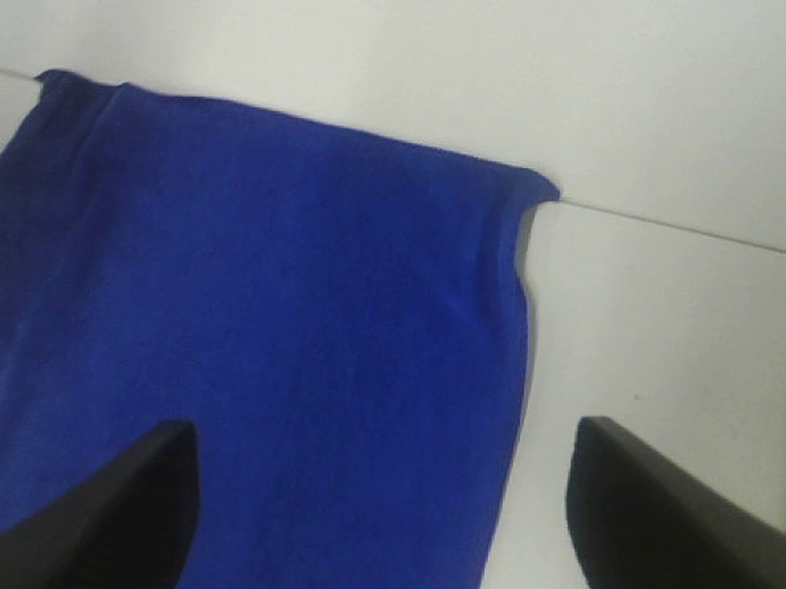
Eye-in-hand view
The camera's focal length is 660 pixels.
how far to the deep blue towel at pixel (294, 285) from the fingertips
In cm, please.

24.5

